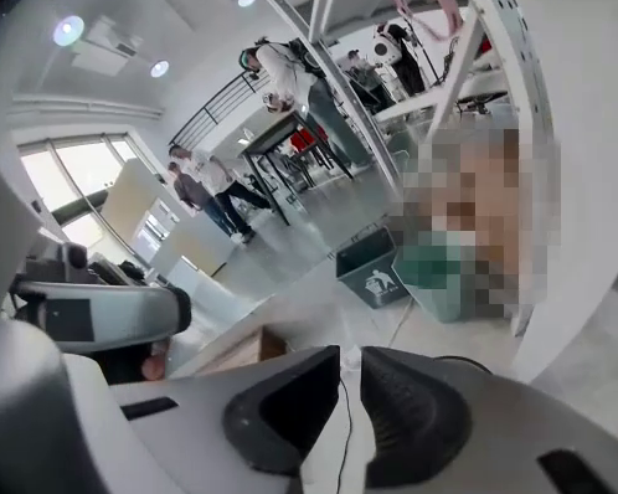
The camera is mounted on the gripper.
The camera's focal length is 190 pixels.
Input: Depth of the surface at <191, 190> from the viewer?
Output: around 288.0 cm
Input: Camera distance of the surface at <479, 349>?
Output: around 38.9 cm
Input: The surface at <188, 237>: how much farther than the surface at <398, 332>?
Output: around 181.3 cm
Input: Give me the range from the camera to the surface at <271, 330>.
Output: around 101.5 cm
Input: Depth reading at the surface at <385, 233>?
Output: around 74.1 cm
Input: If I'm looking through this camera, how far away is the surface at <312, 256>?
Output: around 96.9 cm
